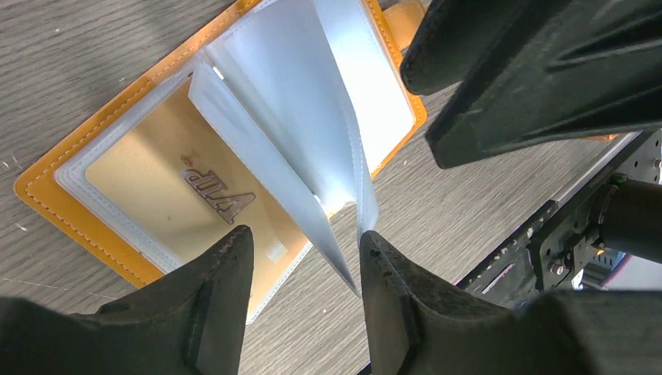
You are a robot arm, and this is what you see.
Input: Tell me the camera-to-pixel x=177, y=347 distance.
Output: Its depth is about 63 millimetres.
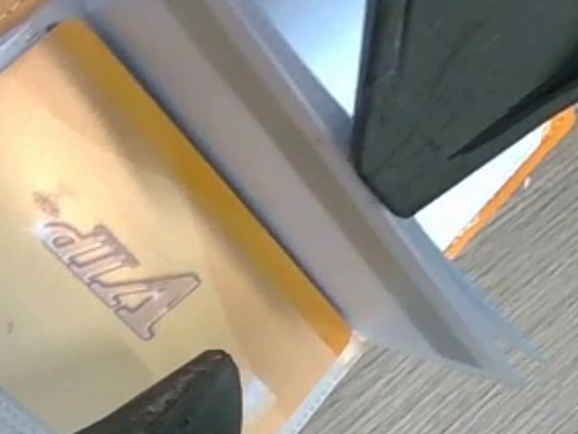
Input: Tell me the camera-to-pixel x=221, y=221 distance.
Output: Its depth is about 175 millimetres.
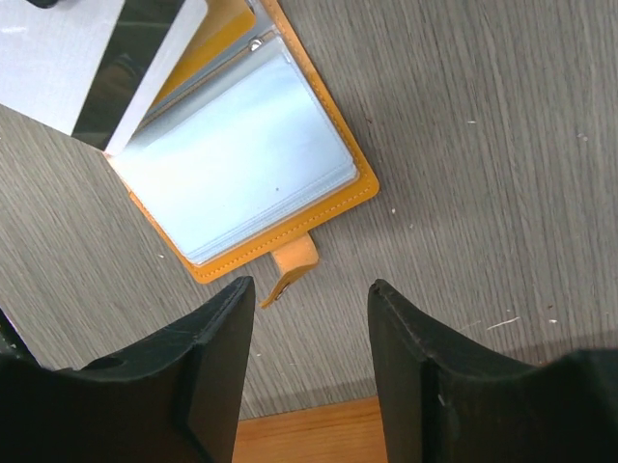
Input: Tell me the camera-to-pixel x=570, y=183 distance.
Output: Its depth is about 184 millimetres.
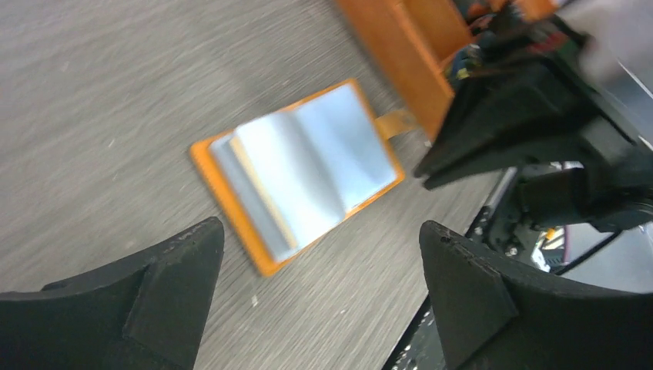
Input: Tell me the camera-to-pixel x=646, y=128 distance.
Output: Its depth is about 146 millimetres.
